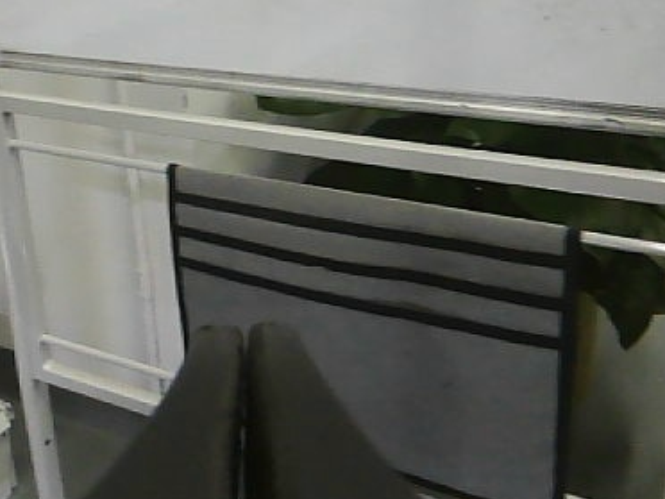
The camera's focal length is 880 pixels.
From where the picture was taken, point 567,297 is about 77 centimetres away.
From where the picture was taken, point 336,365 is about 90 centimetres away.
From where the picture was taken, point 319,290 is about 87 centimetres away.
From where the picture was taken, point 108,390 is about 108 centimetres away.
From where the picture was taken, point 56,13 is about 89 centimetres away.
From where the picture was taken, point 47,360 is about 116 centimetres away.
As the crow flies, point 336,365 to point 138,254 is 55 centimetres.
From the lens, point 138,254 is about 134 centimetres away.
